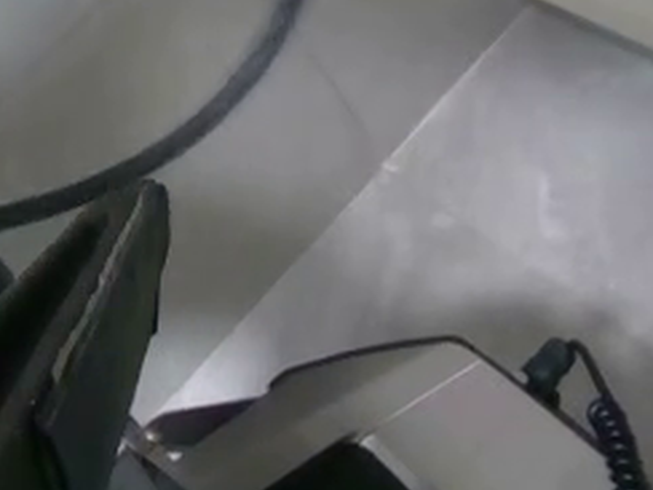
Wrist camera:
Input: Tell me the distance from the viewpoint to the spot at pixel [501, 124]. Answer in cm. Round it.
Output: Roughly 98 centimeters.
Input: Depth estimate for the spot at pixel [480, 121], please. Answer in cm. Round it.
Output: Roughly 100 centimeters.
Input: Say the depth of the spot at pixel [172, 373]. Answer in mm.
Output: Roughly 1031 millimeters.
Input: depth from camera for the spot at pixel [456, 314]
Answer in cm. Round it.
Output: Roughly 91 centimeters.
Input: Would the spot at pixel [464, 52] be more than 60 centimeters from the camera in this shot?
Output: Yes.
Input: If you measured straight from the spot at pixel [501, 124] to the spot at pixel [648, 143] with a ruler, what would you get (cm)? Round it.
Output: Roughly 17 centimeters.
